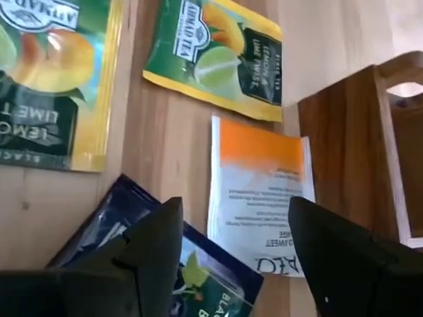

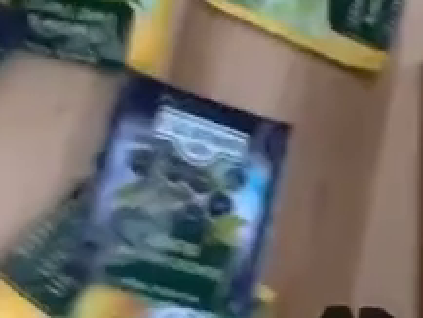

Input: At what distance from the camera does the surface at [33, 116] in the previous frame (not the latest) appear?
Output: The surface at [33, 116] in the previous frame (not the latest) sits about 0.101 meters away.
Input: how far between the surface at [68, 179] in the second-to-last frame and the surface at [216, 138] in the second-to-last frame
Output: Around 0.067 meters, point to point.
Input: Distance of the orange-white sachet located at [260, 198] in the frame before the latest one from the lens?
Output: I'd say 0.143 meters.
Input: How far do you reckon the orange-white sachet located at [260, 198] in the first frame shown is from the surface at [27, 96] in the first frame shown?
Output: Approximately 0.107 meters.
